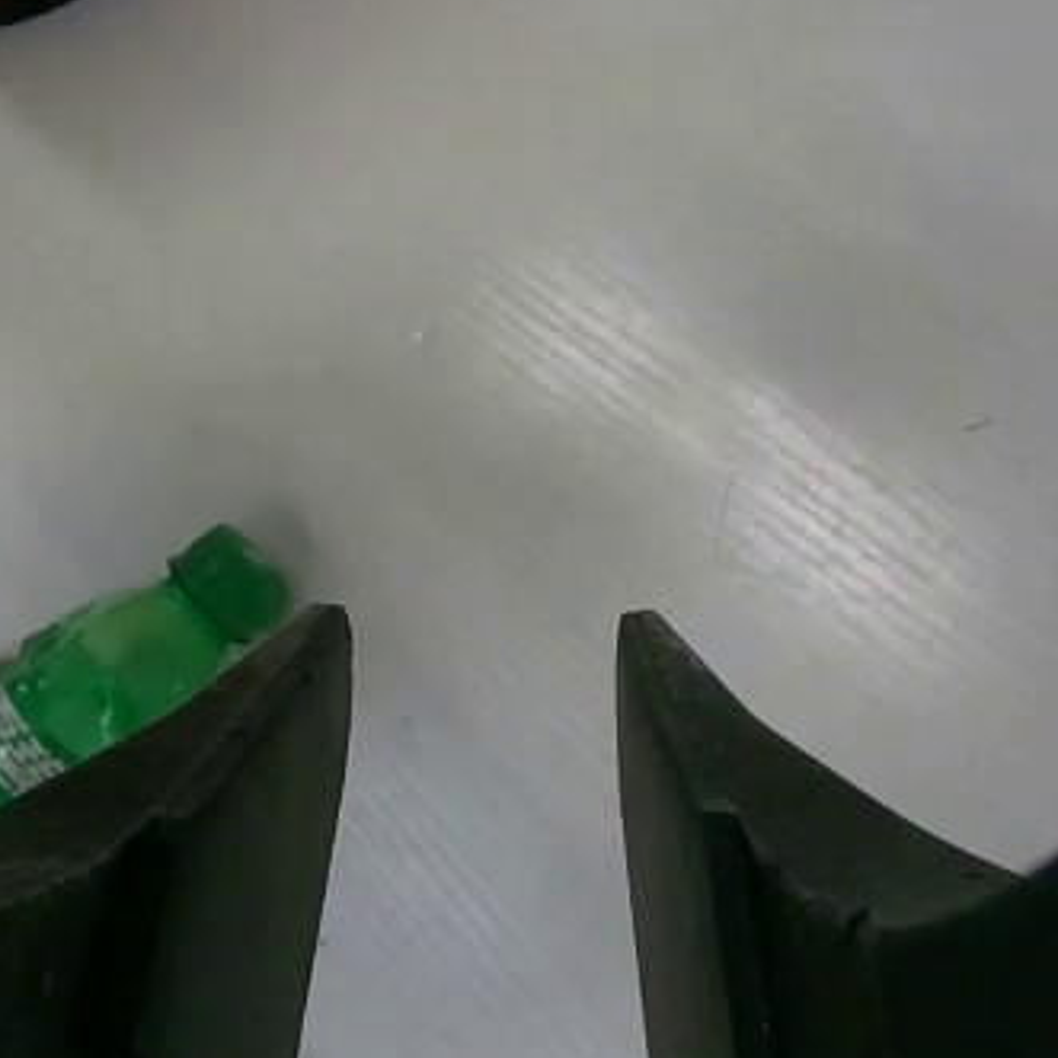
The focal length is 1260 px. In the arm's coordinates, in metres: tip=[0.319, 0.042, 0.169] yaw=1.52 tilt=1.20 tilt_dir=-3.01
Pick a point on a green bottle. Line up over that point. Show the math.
Green bottle: at (126, 660)
Where the gripper would land: (796, 737)
Offset right in the picture: about -0.171 m
Offset up in the picture: about 0.023 m
Picture right, in the arm's axes = (cos(yaw), sin(yaw)) = (cos(1.52), sin(1.52)) = (0.051, 0.999)
Picture up, in the arm's axes = (-sin(yaw), cos(yaw)) = (-0.999, 0.051)
Move = offset right * picture right + offset up * picture up = -0.171 * (0.051, 0.999) + 0.023 * (-0.999, 0.051) = (-0.032, -0.170) m
Target = tip + move = (0.319, 0.042) + (-0.032, -0.170) = (0.287, -0.128) m
Length of the move = sqrt((-0.032)^2 + (-0.170)^2) = 0.173 m
Lined up before the move (within 0.02 m)? 0.173 >= 0.02, so no
